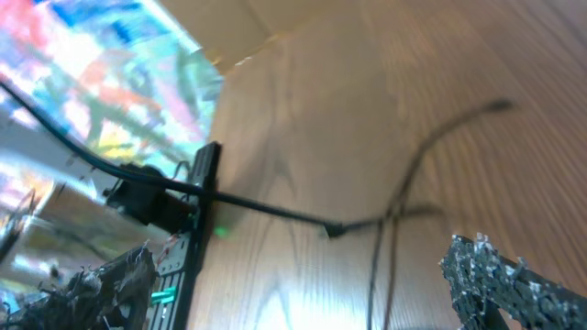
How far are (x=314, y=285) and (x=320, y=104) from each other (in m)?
0.333

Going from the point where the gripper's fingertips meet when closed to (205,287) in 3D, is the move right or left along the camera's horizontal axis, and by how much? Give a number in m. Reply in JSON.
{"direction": "left", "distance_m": 0.135}

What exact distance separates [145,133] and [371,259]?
3.731 ft

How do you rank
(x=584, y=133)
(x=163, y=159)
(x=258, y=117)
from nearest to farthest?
(x=584, y=133)
(x=258, y=117)
(x=163, y=159)

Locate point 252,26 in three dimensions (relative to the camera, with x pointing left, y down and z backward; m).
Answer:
(0.109, -0.395, -0.852)

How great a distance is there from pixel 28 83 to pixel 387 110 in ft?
4.063

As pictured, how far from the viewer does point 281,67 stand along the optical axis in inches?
29.56

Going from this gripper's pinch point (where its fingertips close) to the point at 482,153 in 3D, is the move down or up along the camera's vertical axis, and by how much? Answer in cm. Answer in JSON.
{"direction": "up", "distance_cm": 4.6}

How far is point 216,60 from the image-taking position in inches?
36.98

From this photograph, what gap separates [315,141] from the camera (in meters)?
0.514

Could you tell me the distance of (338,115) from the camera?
0.516 meters

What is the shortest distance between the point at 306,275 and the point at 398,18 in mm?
508

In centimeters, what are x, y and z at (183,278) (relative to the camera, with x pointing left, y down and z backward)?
(17.3, 18.6, -48.1)

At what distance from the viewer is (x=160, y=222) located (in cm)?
51.2

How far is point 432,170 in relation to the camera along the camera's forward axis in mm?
360

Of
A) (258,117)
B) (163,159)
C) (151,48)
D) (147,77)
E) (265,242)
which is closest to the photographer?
(265,242)

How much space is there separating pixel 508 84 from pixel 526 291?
392 mm

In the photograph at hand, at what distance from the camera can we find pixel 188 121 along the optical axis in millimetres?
1149

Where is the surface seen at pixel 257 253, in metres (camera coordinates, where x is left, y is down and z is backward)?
(0.050, 0.136, -0.449)

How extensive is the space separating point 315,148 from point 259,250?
0.624 ft

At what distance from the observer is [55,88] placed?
105.3cm

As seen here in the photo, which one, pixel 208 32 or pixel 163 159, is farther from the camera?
pixel 163 159

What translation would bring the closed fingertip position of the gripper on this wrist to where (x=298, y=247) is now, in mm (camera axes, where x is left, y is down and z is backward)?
(-11, 81, -315)

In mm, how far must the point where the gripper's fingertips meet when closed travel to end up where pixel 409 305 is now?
255

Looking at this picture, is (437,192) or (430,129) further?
(430,129)

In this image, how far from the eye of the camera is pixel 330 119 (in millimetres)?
524

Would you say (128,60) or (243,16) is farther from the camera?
(128,60)
